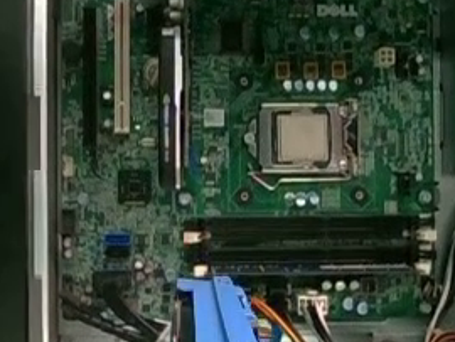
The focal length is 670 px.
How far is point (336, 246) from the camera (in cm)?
42.8
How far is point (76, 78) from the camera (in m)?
0.433
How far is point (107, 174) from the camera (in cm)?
43.3
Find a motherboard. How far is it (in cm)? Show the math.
Pixel: (248, 117)
Edges: (62, 132), (434, 141)
Size in the image = √((434 − 62)² + (141 − 132)²) = 372 px
Actual size ≈ 24.2 cm
Distance = focal length × actual size ÷ size in the image = 670 × 24.2 ÷ 372 = 43.6 cm
